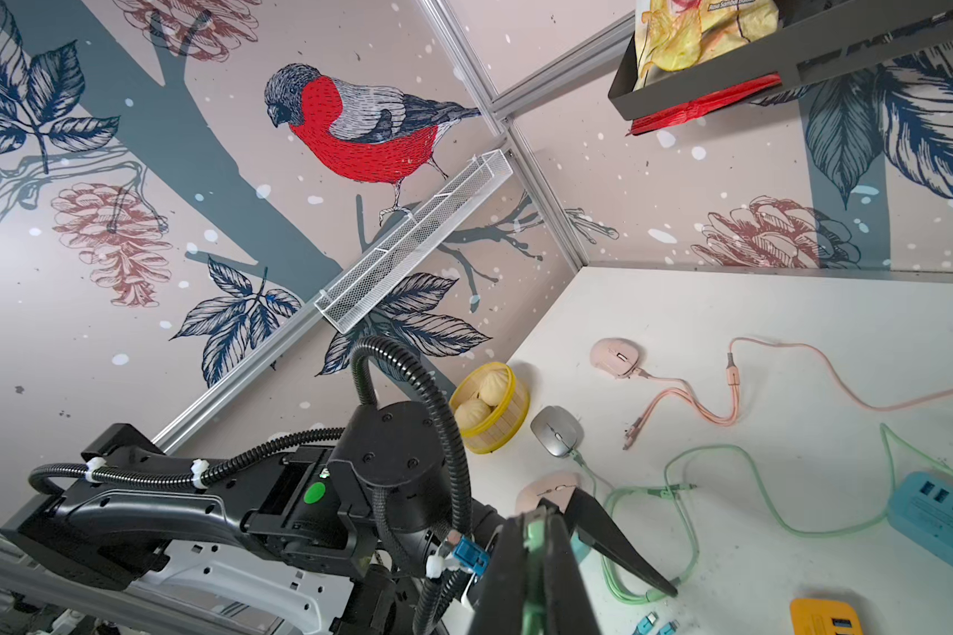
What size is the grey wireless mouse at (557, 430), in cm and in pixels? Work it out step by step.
True span ≈ 9.0 cm
Edge pixels: (539, 412), (575, 448)
Span in the image = √((575 - 539)² + (448 - 412)²) = 51 px
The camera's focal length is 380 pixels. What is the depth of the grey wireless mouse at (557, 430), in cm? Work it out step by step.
Distance from the camera = focal length × true span / span in the image = 380 × 9.0 / 51 = 67.1 cm
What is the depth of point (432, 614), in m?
0.261
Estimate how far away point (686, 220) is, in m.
0.740
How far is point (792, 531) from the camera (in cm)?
39.4
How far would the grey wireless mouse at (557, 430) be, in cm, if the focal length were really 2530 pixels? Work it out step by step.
Distance from the camera = focal length × true span / span in the image = 2530 × 9.0 / 51 = 446.5 cm
